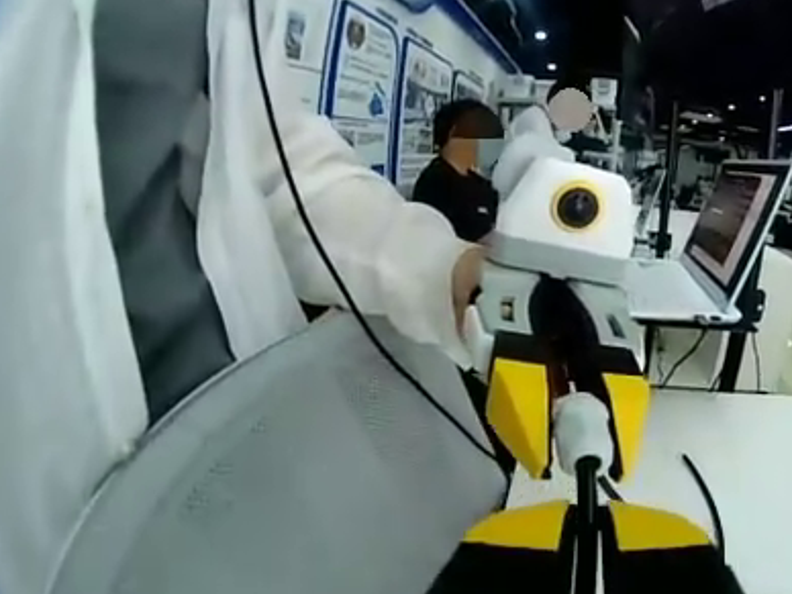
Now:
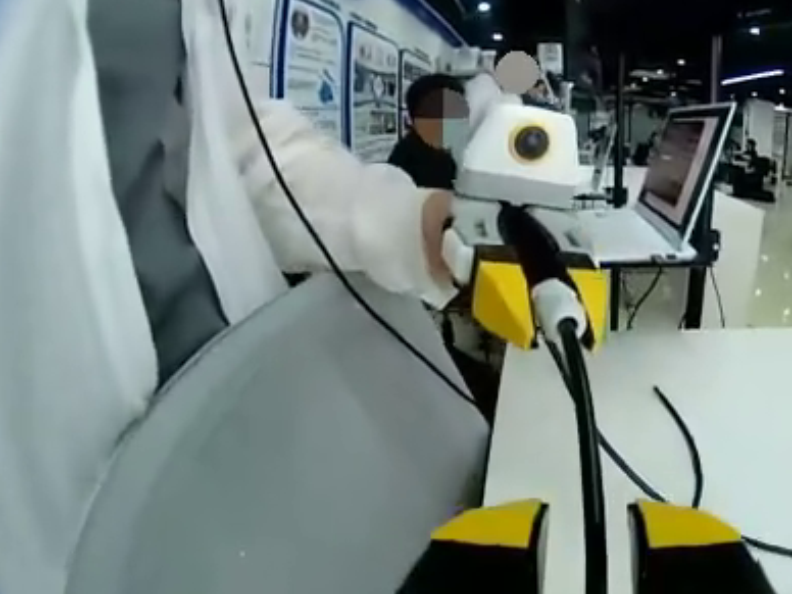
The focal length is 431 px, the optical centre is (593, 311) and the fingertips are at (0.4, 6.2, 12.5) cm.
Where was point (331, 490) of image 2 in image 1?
[332, 543]
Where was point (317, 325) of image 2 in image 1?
[333, 367]
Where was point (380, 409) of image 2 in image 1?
[393, 461]
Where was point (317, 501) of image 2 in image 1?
[316, 553]
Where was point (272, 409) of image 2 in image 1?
[274, 456]
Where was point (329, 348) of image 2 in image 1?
[344, 391]
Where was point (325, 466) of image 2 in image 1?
[327, 518]
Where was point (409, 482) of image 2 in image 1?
[416, 538]
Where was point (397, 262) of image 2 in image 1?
[422, 313]
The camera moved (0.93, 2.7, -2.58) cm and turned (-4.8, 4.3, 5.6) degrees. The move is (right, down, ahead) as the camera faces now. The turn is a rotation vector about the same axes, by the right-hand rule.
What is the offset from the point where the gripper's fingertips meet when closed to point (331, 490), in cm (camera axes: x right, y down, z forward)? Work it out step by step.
Match in image 1: (332, 543)
Lens distortion: too large to triangulate
Depth: about 23.6 cm
Right of the camera: about -17.9 cm
Down from the camera: about 12.3 cm
Offset = (right, down, depth) - fingertips = (-17.9, 12.3, 23.6) - (0.4, 6.2, 12.5) = (-18.3, 6.1, 11.1) cm
Between the fingers? no
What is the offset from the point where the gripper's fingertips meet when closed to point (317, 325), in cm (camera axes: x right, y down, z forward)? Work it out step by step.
Match in image 1: (333, 367)
Lens distortion: too large to triangulate
Depth: about 27.8 cm
Right of the camera: about -20.9 cm
Down from the camera: about 1.1 cm
Offset = (right, down, depth) - fingertips = (-20.9, 1.1, 27.8) - (0.4, 6.2, 12.5) = (-21.3, -5.1, 15.3) cm
Between the fingers? no
